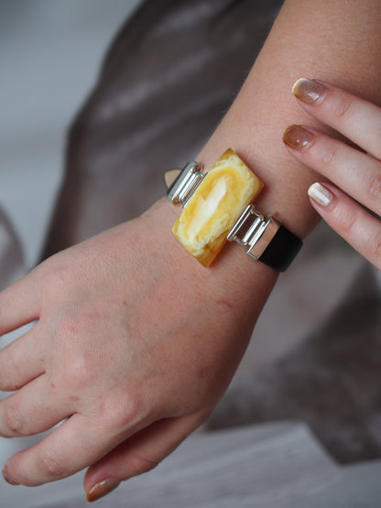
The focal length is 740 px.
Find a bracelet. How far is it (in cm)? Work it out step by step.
Pixel: (227, 214)
Opposite edges: (167, 172), (291, 260)
Size in pixels = sqrt((291 - 167)**2 + (260 - 172)**2) = 152 px
Real size ~ 5.7 cm
Distance from the camera = focal length * real size / size in pixels = 740 * 5.7 / 152 = 27.8 cm
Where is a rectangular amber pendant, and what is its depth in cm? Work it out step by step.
Pixel: (216, 207)
Opposite edges: (190, 253), (242, 161)
Size in pixels = sqrt((242 - 190)**2 + (253 - 161)**2) = 106 px
Real size ~ 3.9 cm
Distance from the camera = focal length * real size / size in pixels = 740 * 3.9 / 106 = 27.2 cm
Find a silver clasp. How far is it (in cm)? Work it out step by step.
Pixel: (254, 231)
Opposite edges: (240, 243), (272, 216)
Size in pixels = sqrt((272 - 240)**2 + (243 - 216)**2) = 42 px
Real size ~ 1.6 cm
Distance from the camera = focal length * real size / size in pixels = 740 * 1.6 / 42 = 28.2 cm
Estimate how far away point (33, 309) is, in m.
0.289
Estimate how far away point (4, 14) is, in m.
0.334
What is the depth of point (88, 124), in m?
0.371
